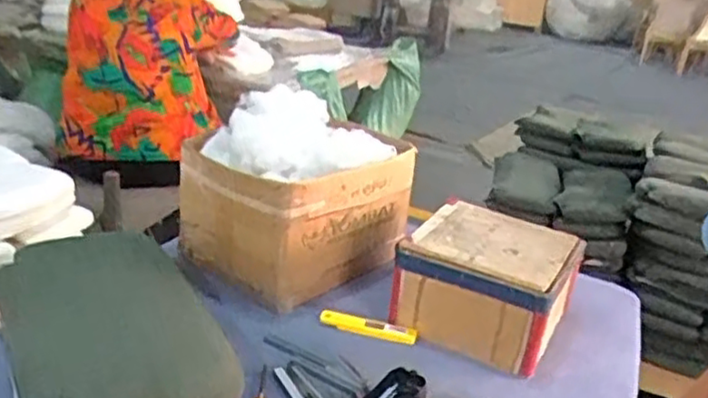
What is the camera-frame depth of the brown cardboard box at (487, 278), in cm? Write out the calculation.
Edges: (394, 253), (566, 310)
Real size across the line of sight ≈ 25.9 cm
Apparent size = √((566 − 394)² + (310 − 253)²) = 181 px
Focal length ≈ 710 px
Depth = focal length × real size / apparent size = 710 × 25.9 / 181 = 101.6 cm
